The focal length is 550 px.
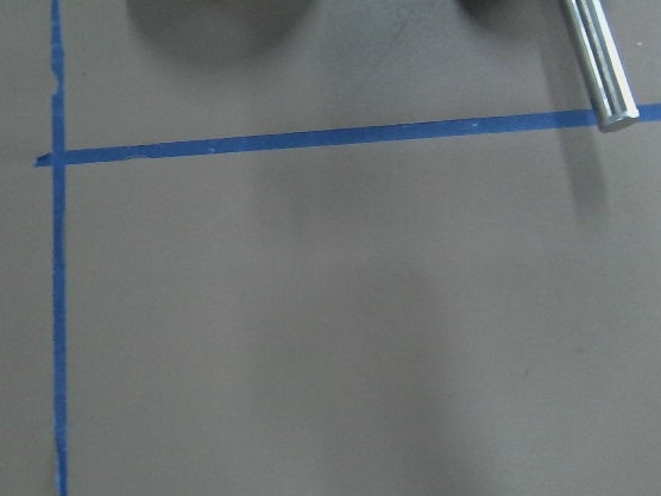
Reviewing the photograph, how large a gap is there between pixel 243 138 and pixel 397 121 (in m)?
0.102

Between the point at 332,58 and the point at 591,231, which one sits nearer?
the point at 591,231

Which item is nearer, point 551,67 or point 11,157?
point 551,67

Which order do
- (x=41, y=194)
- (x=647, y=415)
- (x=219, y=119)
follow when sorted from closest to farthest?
1. (x=647, y=415)
2. (x=219, y=119)
3. (x=41, y=194)

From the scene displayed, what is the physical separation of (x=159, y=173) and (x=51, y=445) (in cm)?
20.4

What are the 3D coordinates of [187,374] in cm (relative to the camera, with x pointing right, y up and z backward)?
(-9.6, -8.4, -37.0)

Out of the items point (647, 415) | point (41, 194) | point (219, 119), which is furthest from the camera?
point (41, 194)

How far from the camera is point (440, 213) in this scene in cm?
34.0

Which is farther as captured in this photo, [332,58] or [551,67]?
[332,58]

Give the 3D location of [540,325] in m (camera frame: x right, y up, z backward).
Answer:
(0.127, -0.047, -0.329)

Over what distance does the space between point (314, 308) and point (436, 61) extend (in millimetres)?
174

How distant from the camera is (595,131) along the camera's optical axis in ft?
1.061

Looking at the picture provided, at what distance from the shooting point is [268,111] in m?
0.361

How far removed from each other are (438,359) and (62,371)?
25.8 centimetres

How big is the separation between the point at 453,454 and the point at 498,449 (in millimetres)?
28

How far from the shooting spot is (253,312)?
362 mm

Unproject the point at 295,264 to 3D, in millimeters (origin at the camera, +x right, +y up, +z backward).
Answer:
(-23, -11, -357)

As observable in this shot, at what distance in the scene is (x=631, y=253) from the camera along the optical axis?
0.319 metres

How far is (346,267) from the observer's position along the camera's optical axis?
0.351 meters

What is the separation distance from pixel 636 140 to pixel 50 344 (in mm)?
403

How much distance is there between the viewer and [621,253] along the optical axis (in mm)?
320

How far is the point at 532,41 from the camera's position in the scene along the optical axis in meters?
0.331

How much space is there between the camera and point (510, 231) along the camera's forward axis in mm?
332
